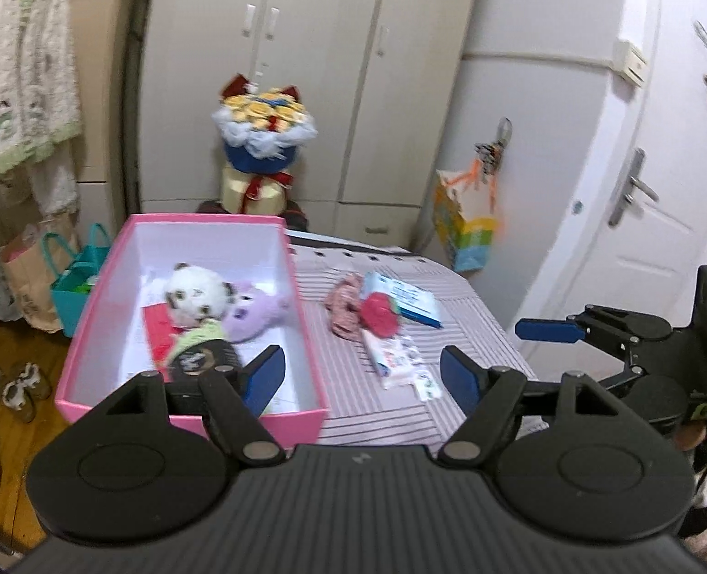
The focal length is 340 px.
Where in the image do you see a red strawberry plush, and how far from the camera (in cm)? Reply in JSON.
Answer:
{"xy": [377, 314], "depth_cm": 42.4}

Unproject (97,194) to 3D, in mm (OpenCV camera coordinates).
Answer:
(-961, -332, 982)

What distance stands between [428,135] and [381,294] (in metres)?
0.946

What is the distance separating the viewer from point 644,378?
0.470ft

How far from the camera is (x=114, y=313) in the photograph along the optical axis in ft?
1.010

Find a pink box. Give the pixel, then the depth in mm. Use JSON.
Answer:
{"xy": [277, 355], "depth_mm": 138}

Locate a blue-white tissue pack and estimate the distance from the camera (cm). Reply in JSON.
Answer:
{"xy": [407, 298], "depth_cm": 51.5}

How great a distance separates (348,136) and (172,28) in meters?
0.699

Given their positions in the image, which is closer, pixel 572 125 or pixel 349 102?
pixel 572 125

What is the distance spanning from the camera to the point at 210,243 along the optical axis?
0.428 m

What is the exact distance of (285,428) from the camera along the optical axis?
0.230 meters

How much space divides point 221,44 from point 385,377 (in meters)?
0.993

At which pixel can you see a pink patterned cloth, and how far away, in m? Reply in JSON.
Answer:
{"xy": [343, 304], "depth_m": 0.449}

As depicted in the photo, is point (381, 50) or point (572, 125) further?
point (381, 50)

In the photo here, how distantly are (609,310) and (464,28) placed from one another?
1.190 meters

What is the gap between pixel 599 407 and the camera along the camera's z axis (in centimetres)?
6.9

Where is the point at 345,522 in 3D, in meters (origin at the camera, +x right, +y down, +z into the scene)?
(-0.001, 0.036, 0.042)

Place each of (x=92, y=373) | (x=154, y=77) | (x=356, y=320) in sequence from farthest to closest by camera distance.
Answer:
(x=154, y=77) > (x=356, y=320) > (x=92, y=373)

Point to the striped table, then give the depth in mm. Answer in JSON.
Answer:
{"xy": [387, 411], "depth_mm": 370}

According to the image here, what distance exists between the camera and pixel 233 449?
0.195 feet

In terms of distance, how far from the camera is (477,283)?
40.22 inches

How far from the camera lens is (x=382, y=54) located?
0.926 meters

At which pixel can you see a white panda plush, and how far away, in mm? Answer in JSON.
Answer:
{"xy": [195, 294], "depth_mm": 331}
